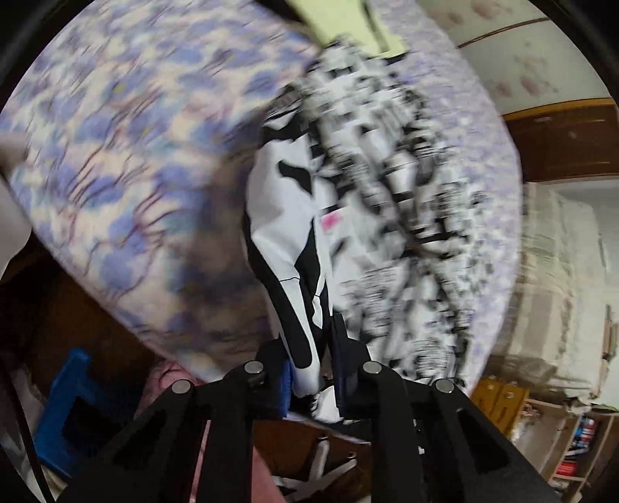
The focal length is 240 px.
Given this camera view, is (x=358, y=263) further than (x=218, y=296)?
Yes

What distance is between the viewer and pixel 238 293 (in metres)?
0.23

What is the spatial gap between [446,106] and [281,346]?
732mm

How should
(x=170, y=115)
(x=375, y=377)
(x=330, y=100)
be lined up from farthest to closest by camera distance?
(x=330, y=100), (x=170, y=115), (x=375, y=377)

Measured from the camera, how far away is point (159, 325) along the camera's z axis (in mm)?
198

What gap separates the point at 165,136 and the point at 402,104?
40.5cm

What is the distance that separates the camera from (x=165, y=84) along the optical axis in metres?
0.18

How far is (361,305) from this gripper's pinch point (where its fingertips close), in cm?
18.9

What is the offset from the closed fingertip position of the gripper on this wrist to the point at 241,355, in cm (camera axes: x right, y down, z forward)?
(-7.0, 6.4, 10.4)

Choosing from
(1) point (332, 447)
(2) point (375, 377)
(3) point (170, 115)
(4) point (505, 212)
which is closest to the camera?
(2) point (375, 377)

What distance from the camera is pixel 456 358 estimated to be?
45.3cm

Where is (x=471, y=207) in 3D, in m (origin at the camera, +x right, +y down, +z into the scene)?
(0.402, -0.135, 0.472)

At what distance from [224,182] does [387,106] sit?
313 mm

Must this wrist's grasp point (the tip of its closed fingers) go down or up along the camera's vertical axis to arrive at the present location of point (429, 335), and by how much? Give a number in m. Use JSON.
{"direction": "down", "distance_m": 0.100}

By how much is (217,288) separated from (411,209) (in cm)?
30.3

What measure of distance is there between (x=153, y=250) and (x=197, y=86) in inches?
7.52

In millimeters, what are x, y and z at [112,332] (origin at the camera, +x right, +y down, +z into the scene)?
(-641, 229, 557)

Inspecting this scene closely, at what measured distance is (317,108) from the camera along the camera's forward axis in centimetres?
27.1

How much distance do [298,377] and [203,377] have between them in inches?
7.54

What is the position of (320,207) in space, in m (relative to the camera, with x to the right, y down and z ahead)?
(0.015, -0.065, 0.278)

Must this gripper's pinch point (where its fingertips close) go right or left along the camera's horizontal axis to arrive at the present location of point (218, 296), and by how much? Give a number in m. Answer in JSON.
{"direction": "left", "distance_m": 0.088}

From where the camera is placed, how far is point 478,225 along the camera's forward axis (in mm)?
492

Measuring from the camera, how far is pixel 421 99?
15.98 inches

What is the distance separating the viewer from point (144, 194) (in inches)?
7.27

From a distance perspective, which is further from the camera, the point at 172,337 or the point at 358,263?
the point at 358,263

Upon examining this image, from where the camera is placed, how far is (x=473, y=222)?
0.47 meters
